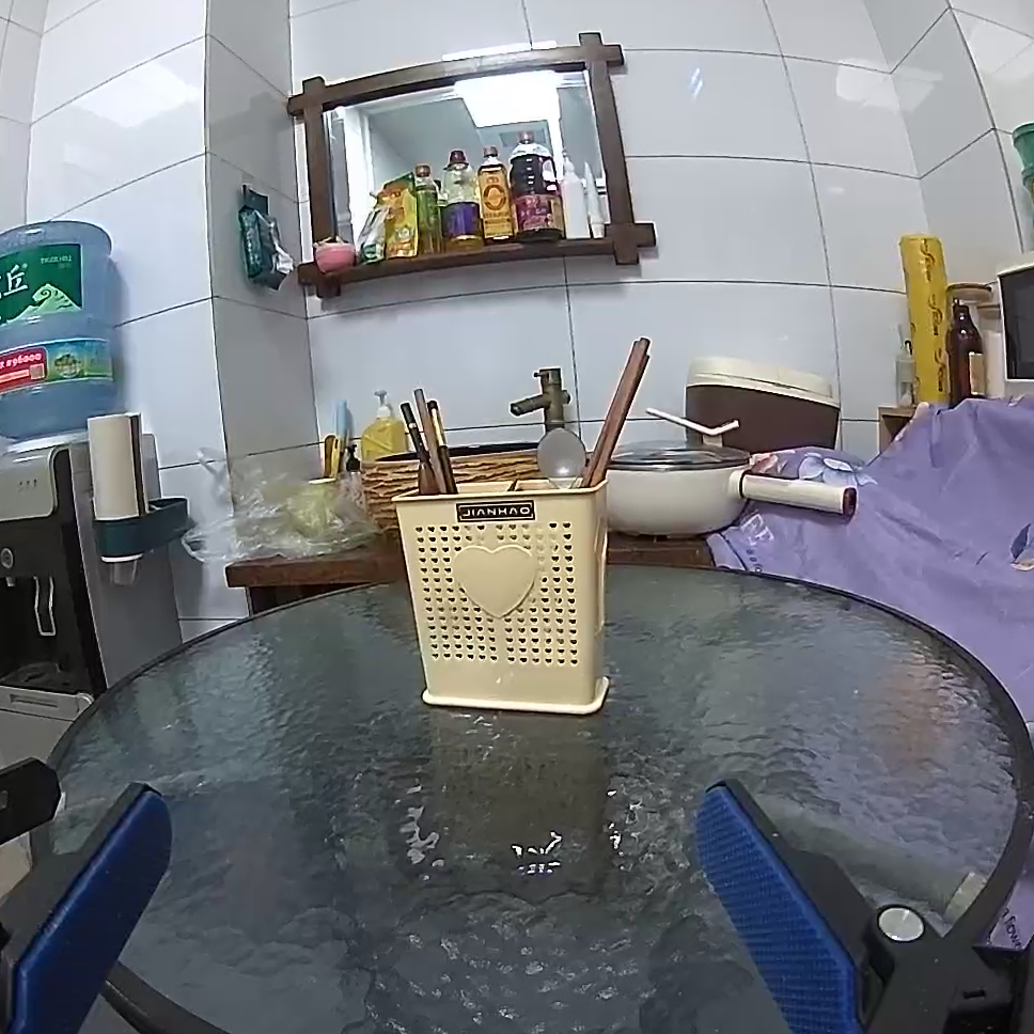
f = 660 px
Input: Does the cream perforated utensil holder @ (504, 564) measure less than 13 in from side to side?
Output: Yes
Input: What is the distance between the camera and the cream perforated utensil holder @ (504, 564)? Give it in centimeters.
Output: 43.4 cm.
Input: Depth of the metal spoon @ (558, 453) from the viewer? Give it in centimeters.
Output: Approximately 46.3 cm.
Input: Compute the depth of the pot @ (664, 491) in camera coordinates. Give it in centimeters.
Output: Approximately 91.4 cm.
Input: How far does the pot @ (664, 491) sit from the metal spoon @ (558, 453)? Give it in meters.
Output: The distance is about 0.519 m.
